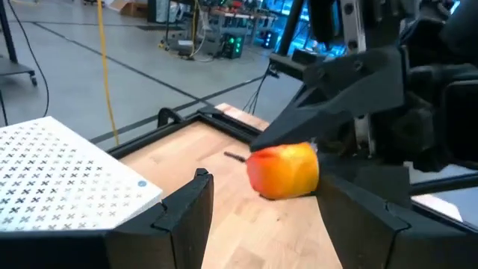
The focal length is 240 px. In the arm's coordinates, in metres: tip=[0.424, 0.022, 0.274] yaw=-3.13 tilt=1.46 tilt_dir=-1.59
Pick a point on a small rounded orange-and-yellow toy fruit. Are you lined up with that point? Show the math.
Small rounded orange-and-yellow toy fruit: at (282, 165)
Going straight down, the gripper lands at: (263, 179)
Error right in the picture ≈ 0.004 m
Error up in the picture ≈ -0.007 m (measured parallel to the ground, though from here the point appears above the landing spot)
Picture right, in the arm's axes = (cos(yaw), sin(yaw)) = (cos(-3.13), sin(-3.13)) = (-1.000, -0.012)
Picture up, in the arm's axes = (-sin(yaw), cos(yaw)) = (0.012, -1.000)
Move = error right × picture right + error up × picture up = 0.004 × (-1.000, -0.012) + (-0.007) × (0.012, -1.000) = (-0.004, 0.007) m
Target = tip + move = (0.424, 0.022) + (-0.004, 0.007) = (0.420, 0.029) m
Distance to move = √((-0.004)² + 0.007²) = 0.008 m
Lined up (within 0.02 m)? 0.008 < 0.02, so yes
